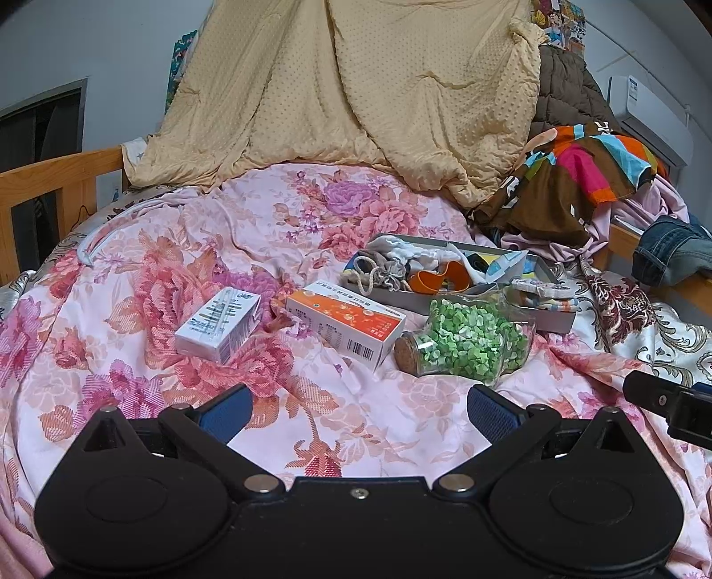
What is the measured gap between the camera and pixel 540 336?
42.0 cm

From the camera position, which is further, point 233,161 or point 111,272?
point 233,161

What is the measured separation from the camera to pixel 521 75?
0.685m

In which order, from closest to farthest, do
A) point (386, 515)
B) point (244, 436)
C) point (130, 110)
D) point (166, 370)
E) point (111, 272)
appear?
point (386, 515), point (244, 436), point (166, 370), point (111, 272), point (130, 110)

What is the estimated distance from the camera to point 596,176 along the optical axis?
548 millimetres

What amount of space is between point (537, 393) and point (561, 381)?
5.4 cm

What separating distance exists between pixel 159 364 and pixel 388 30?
1227mm

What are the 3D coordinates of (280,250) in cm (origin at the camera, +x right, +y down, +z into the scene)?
(-13.9, -9.8, 56.4)

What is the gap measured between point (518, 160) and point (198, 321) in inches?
32.83

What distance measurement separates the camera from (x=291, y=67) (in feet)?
2.614

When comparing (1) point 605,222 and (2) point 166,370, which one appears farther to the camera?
(1) point 605,222

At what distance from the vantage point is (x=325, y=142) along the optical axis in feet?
2.554

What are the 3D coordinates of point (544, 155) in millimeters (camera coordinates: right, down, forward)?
(472, -390, 697)

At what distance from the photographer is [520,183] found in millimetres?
705

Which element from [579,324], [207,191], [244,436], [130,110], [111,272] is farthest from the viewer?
[130,110]

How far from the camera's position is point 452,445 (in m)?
0.266

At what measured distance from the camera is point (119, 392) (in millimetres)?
204

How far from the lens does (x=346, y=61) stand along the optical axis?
0.845m

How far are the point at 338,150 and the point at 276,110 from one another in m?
0.233

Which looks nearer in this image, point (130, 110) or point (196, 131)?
point (196, 131)

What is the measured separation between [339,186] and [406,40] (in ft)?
2.283

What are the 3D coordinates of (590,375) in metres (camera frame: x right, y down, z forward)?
(0.302, 0.089, 0.355)

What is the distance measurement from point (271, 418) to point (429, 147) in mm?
889
